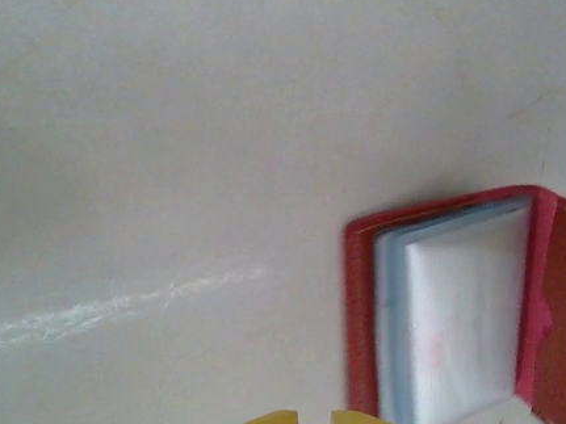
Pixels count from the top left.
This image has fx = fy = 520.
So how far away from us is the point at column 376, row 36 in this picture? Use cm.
In this image, the depth of the point at column 376, row 36 is roughly 16 centimeters.
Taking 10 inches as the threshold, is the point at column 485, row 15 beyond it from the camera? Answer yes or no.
no
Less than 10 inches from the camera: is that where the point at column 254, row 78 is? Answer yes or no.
yes
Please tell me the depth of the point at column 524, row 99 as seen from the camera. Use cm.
Along the camera's viewing axis, the point at column 524, row 99 is 22 centimeters out.
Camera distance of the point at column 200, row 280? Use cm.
The camera is separated from the point at column 200, row 280 by 15 centimeters.
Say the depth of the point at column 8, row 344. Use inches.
The point at column 8, row 344 sits 5 inches from the camera.
